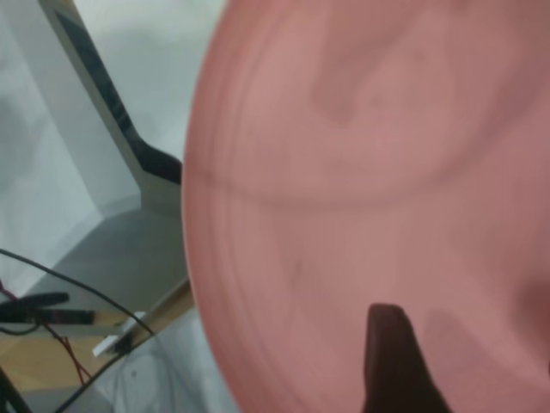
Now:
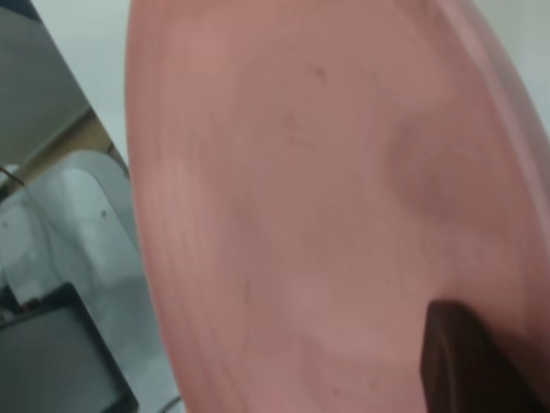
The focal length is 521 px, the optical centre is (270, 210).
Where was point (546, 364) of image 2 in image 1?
on the gripper
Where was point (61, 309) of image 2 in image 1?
out of view
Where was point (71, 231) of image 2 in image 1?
[194, 383]
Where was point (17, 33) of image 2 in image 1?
[159, 197]
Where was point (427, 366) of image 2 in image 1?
on the gripper
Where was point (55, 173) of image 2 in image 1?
[184, 323]
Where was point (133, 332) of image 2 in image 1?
out of view
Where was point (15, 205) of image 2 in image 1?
[144, 353]
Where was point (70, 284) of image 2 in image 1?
out of view
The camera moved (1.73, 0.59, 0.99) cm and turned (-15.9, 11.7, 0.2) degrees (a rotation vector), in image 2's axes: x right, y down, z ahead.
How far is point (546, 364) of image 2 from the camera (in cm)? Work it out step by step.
Match in image 1: it moves with the camera, so can't triangulate
Depth: about 10.6 cm
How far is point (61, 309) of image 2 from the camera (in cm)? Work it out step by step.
Match in image 1: out of view, so can't triangulate
Depth: about 67.9 cm
